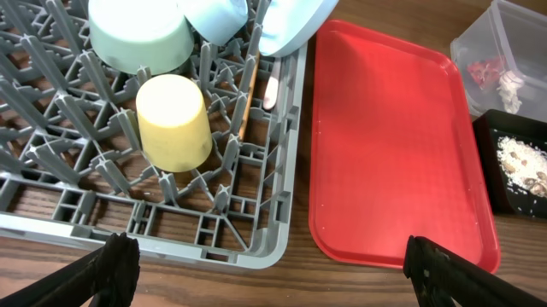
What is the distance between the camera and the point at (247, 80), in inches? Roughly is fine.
It's 13 inches away.
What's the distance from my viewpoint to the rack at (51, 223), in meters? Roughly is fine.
About 0.20 meters.
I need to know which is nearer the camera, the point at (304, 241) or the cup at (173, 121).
It looks like the cup at (173, 121) is nearer.
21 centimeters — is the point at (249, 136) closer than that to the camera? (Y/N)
N
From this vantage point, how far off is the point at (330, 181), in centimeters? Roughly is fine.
Estimated at 39 centimeters.
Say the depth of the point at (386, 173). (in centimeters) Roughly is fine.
I'd say 41 centimeters.
